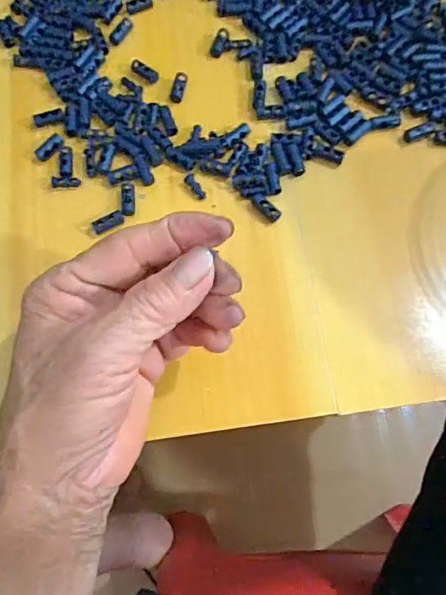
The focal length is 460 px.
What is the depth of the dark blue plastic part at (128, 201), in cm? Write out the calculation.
Edge pixels: (127, 182), (128, 216)
True size ≈ 2.0 cm
Size in the image = √((128 − 127)² + (216 − 182)²) = 34 px
Distance from the camera = focal length × true size ÷ size in the image = 460 × 2.0 ÷ 34 = 27.1 cm
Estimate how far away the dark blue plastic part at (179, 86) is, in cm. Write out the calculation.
Edge pixels: (182, 72), (174, 103)
True size ≈ 2.0 cm
Size in the image = √((182 − 174)² + (103 − 72)²) = 32 px
Distance from the camera = focal length × true size ÷ size in the image = 460 × 2.0 ÷ 32 = 28.8 cm
